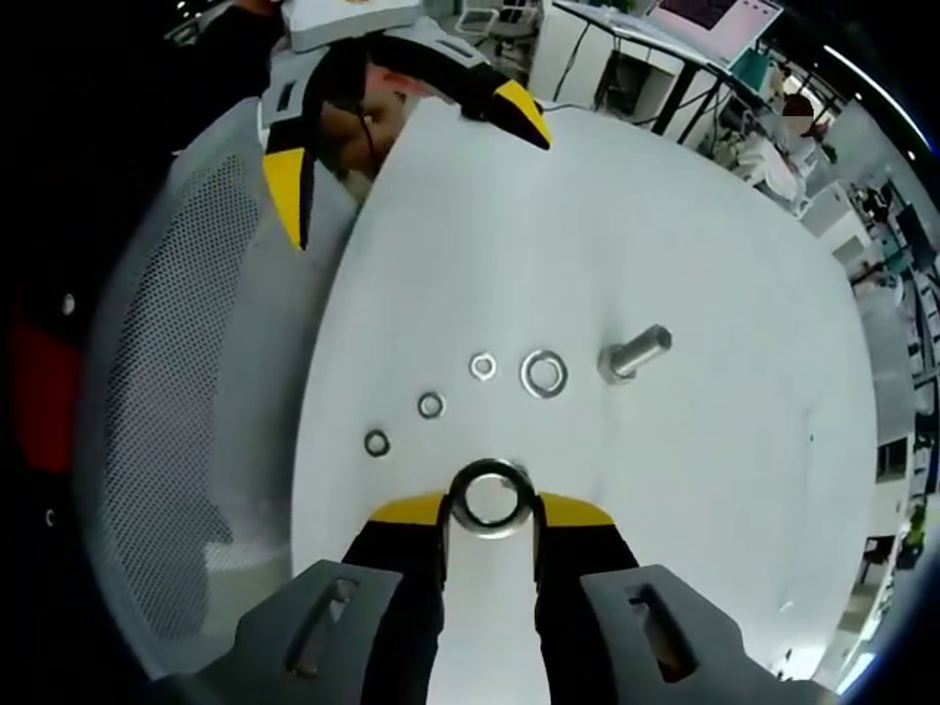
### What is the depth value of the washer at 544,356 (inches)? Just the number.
8.9

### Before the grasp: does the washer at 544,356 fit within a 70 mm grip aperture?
yes

